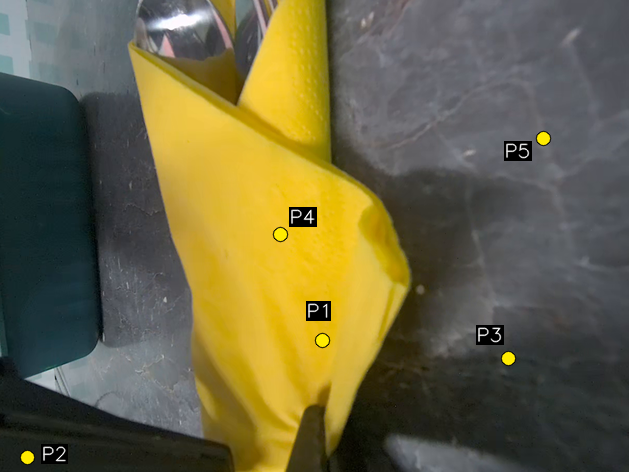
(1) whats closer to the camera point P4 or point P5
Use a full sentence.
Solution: Weighing point P4 against point P5 for camera distance, the nearer is point P5.
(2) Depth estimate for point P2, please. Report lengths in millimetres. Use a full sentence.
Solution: The camera sees point P2 at a depth of 89mm.
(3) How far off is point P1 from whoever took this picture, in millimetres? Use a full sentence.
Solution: From the look of it, point P1 is 92mm from the camera.
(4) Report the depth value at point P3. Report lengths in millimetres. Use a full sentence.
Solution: Relative to the camera, point P3 sits at a depth of 63mm.
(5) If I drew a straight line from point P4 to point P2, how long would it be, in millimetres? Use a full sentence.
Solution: The real-world distance between point P4 and point P2 is approximately 79mm.
